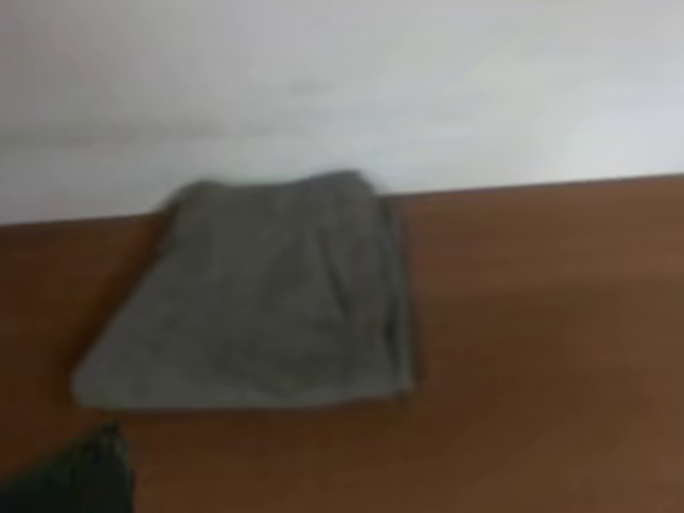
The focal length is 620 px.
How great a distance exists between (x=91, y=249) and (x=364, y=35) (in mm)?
410

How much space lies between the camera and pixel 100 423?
0.63 metres

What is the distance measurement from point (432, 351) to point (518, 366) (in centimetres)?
8.9

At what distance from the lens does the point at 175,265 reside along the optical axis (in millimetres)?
667

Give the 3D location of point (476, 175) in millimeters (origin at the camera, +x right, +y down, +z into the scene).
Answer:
(164, -99, 743)

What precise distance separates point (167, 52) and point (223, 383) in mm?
317

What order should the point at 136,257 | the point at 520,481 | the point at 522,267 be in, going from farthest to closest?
the point at 136,257
the point at 522,267
the point at 520,481

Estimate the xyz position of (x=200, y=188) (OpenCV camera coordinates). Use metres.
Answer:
(-0.155, -0.077, 0.724)

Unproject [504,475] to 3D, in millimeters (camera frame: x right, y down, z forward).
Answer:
(148, 199, 555)

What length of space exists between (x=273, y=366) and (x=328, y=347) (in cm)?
5.5

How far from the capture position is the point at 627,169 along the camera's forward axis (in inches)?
28.97

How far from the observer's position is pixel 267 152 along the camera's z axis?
0.71m

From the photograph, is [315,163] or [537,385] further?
[315,163]

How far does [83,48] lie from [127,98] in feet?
0.20

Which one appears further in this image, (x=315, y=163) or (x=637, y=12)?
(x=315, y=163)

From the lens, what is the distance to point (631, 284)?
0.66 metres

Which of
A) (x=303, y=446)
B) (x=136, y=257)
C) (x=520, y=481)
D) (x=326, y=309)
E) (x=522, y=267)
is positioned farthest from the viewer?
(x=136, y=257)

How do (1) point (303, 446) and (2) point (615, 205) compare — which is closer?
(1) point (303, 446)

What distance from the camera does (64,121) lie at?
676 millimetres

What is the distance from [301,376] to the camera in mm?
607

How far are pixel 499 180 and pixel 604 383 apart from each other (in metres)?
0.28

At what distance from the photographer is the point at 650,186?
73.6cm

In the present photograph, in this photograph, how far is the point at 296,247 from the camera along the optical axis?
26.79 inches
